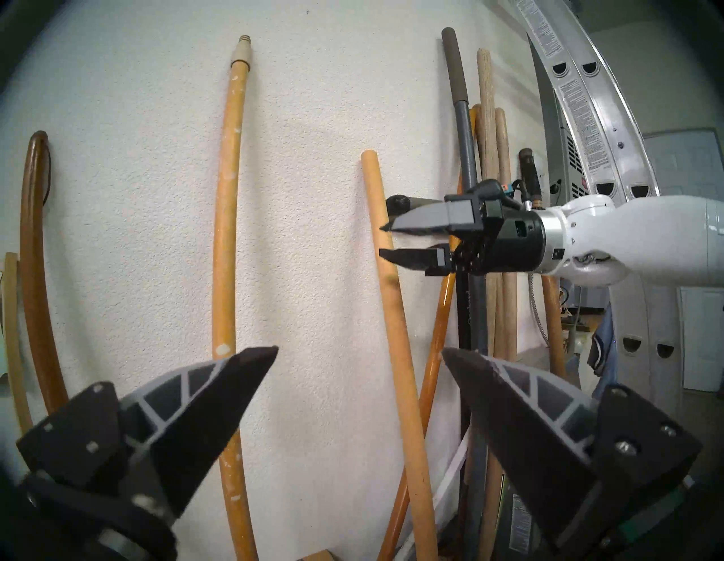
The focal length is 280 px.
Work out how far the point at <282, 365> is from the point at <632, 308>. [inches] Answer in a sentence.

The point at <282, 365> and the point at <632, 308> are 24.8 inches apart.

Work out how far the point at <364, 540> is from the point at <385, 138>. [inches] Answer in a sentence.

The point at <364, 540> and the point at <385, 138> are 33.8 inches apart.

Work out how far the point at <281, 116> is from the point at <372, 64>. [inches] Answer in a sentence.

The point at <281, 116> and the point at <372, 64> are 9.5 inches apart.

